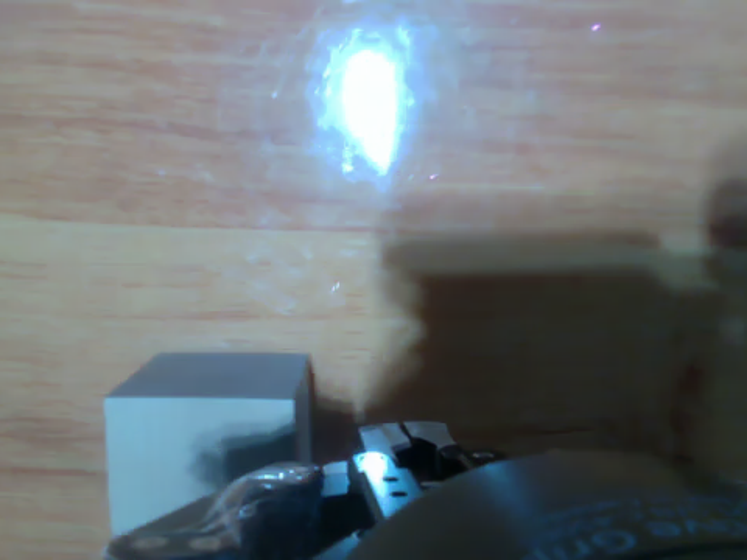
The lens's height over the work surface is 0.245m.
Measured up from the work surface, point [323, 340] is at 0.000m.
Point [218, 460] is 0.059m above the work surface.
